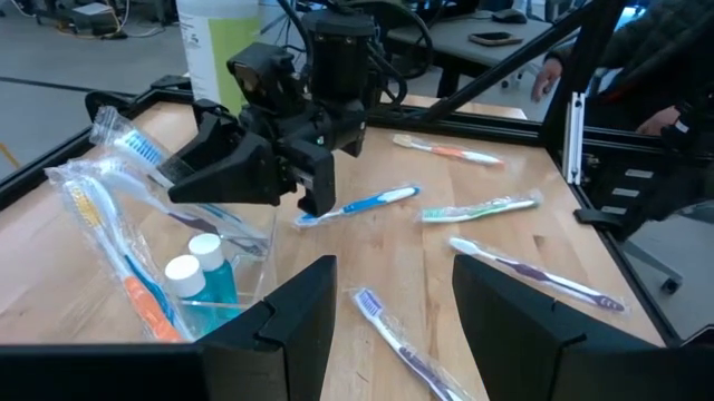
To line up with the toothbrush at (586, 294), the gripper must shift right.
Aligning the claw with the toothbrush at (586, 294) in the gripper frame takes 22.7 cm to the right and 16.3 cm down.
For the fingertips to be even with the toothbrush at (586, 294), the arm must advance 22.7 cm.
